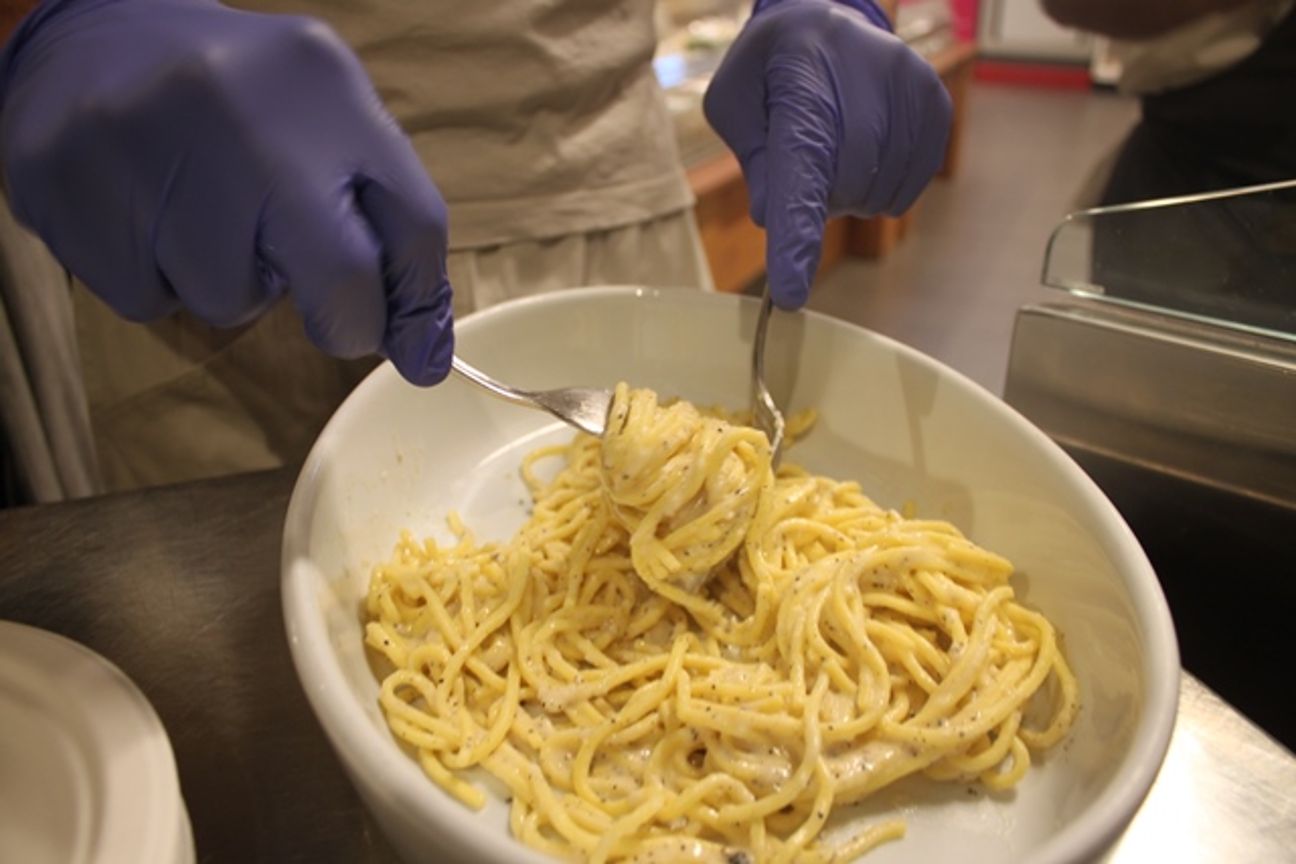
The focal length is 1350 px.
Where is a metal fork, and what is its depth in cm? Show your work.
Location: (760, 389)
Edges: (766, 284), (774, 466)
Span in the image = sqrt((774 - 766)^2 + (466 - 284)^2) = 182 px
Real span: about 9.0 cm
Depth = focal length * real span / span in the image = 1350 * 9.0 / 182 = 66.8 cm
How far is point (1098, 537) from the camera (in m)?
0.534
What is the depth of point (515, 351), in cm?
69.5
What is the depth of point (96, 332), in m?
0.762
